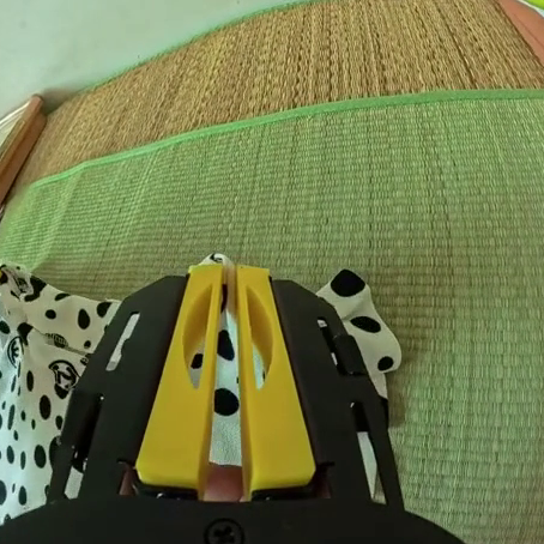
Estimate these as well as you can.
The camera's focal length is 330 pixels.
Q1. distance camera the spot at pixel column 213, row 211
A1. The camera is 300 mm from the spot at pixel column 213, row 211.

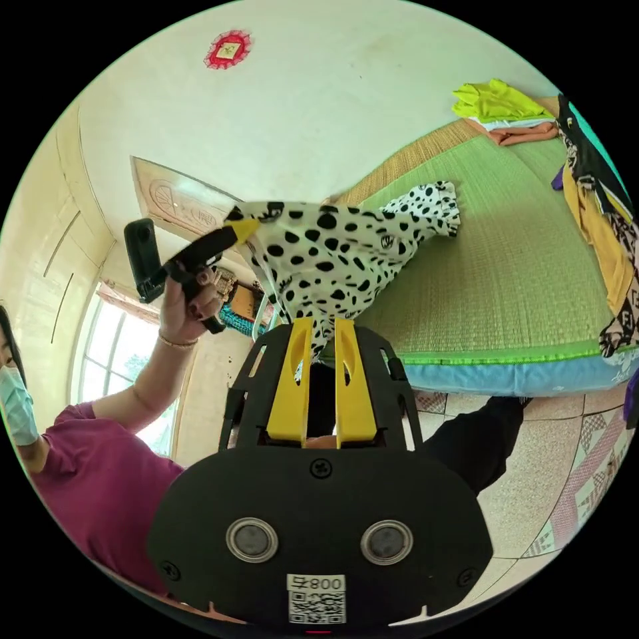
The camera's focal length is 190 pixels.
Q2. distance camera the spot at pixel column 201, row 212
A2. The camera is 1327 mm from the spot at pixel column 201, row 212.

